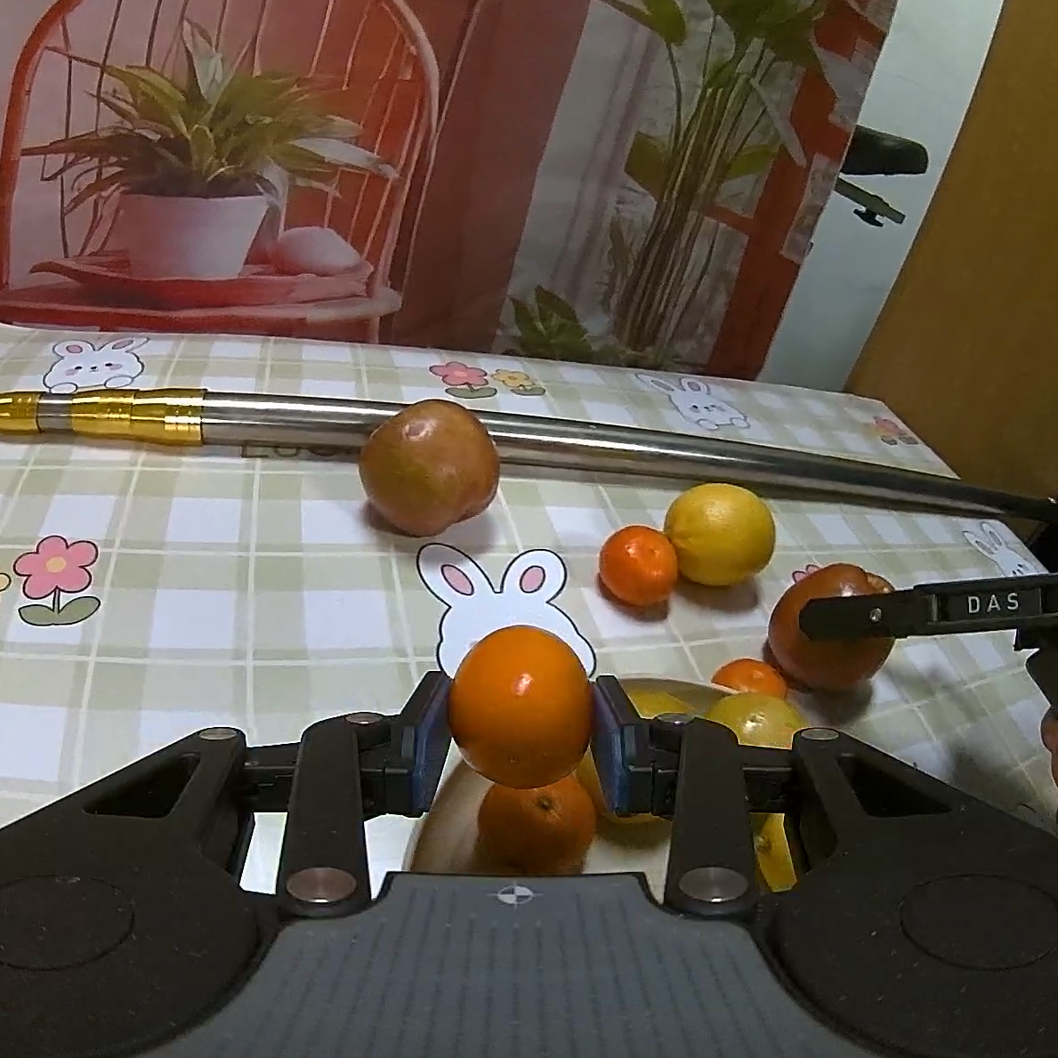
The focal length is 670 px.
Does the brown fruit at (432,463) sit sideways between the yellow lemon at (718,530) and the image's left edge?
yes
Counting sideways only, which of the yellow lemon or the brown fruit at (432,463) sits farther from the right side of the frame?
the brown fruit
